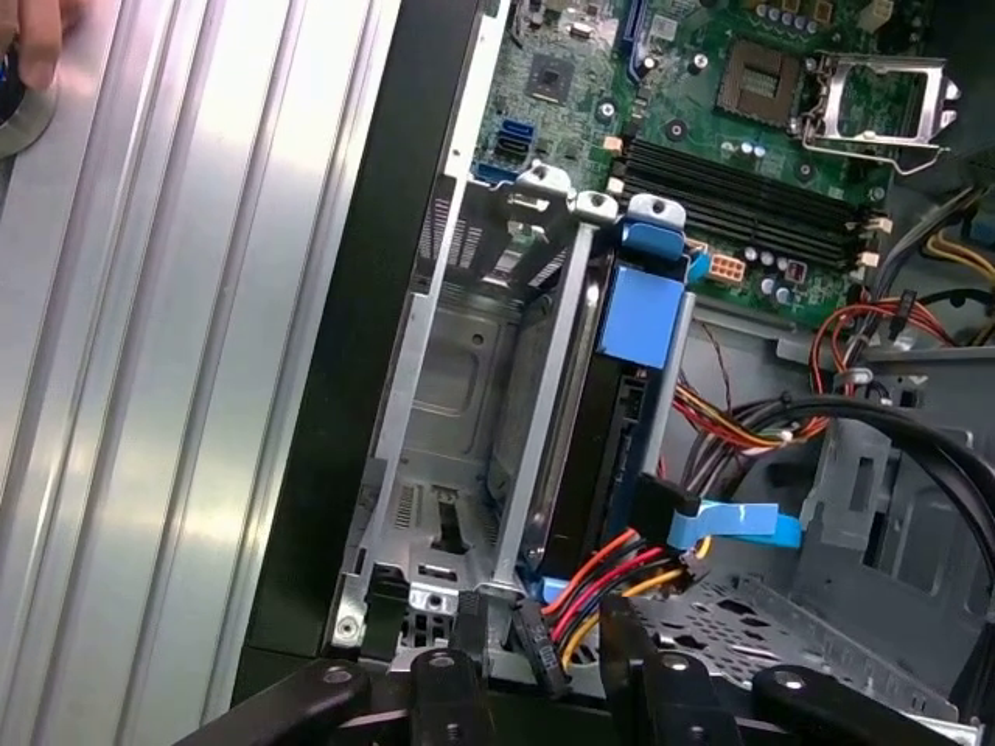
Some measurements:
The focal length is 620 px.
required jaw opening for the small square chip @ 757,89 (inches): 1.6
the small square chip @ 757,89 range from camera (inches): 12.9
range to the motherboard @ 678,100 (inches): 12.8
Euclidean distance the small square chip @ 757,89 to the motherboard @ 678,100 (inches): 1.8
